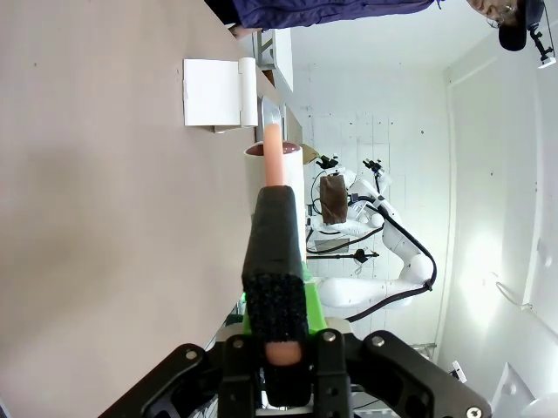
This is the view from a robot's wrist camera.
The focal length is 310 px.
[request] From this photo, how wide is the brown cloth at pixel (x=332, y=185) in centimeters? Round it.
[reply] 9
[request] What's the z-distance of the white stand at pixel (x=220, y=87) from the camera in centimeters? Round it.
[reply] 43
[request] How far does the camera sit from the brown cloth at pixel (x=332, y=185) in centimeters? Round it.
[reply] 98
